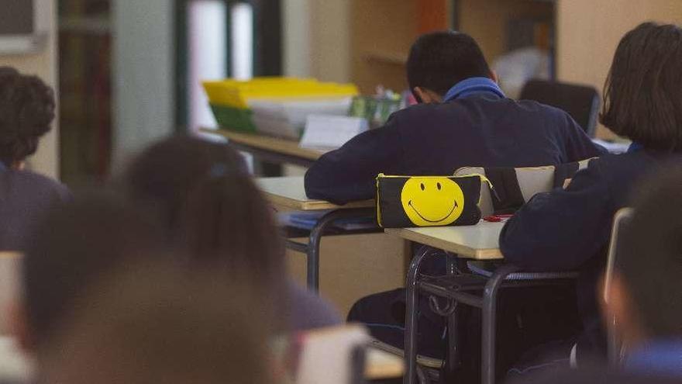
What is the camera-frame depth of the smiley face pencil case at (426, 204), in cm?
591.8
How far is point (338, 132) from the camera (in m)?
8.992
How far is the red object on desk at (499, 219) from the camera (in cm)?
618.7
